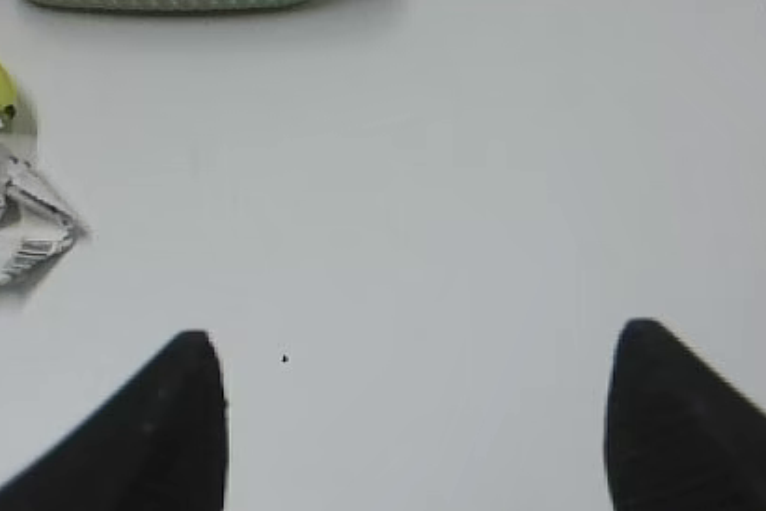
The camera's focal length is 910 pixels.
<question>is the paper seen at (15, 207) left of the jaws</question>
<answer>Yes</answer>
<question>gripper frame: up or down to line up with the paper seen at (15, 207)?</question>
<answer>Down</answer>
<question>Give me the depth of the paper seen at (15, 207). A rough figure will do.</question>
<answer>Around 42 cm</answer>
